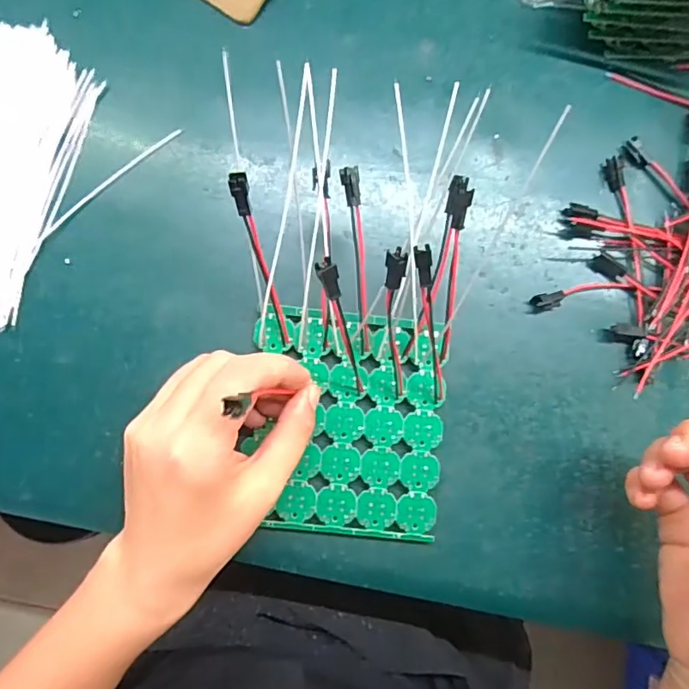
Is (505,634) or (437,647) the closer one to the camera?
(437,647)

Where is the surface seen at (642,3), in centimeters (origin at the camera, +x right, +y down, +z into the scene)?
(16.9, -19.4, 30.5)

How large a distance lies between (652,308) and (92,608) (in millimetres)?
336

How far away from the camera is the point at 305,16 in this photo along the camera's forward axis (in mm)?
325

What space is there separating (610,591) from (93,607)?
10.88 inches

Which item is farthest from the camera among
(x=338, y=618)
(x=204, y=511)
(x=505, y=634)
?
(x=505, y=634)

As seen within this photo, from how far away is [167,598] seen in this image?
246 mm

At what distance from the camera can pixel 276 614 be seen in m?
0.375

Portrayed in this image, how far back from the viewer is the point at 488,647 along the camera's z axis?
0.436 metres

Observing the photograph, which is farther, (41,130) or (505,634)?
(505,634)

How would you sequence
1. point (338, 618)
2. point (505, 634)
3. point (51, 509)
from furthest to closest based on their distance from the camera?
1. point (505, 634)
2. point (338, 618)
3. point (51, 509)

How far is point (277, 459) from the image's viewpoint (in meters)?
0.255

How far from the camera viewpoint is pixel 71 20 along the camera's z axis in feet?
1.027

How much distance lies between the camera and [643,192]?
1.051ft

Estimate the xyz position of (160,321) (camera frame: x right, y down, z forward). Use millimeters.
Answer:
(-105, -13, 305)

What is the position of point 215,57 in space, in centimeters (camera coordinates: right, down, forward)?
(-7.6, -16.9, 31.7)

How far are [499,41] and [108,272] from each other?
27.2 centimetres

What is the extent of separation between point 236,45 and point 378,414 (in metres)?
0.232

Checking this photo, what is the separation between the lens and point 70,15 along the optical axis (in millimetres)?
313

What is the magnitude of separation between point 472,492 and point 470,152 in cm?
19.9

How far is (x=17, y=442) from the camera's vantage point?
11.50 inches

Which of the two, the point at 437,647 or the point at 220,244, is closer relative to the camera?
the point at 220,244

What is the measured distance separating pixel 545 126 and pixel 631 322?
127mm
